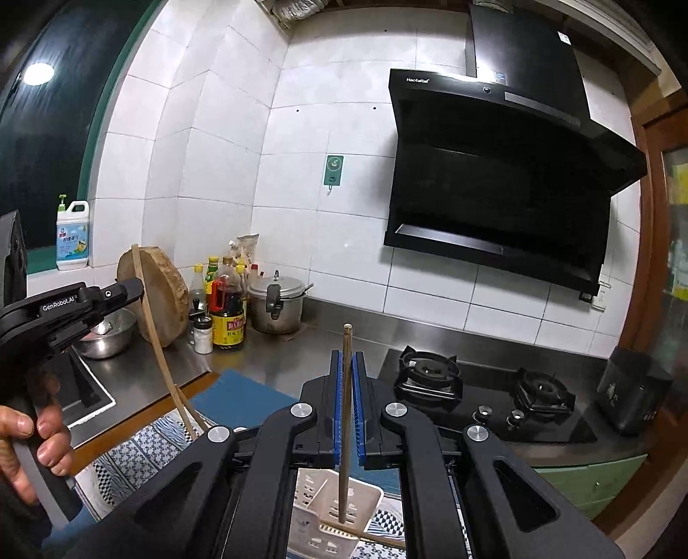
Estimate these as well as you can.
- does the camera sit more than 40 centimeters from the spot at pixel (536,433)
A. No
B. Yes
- B. Yes
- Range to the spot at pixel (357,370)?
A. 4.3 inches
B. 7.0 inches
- A. 4.3 inches
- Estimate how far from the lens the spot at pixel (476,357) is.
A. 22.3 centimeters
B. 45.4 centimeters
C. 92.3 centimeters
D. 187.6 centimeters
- C. 92.3 centimeters
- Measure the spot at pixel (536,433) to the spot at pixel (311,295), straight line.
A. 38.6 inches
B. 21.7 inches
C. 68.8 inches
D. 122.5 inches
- A. 38.6 inches
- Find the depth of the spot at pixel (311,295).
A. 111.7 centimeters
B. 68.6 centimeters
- A. 111.7 centimeters
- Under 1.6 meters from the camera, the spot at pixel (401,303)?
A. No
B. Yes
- B. Yes
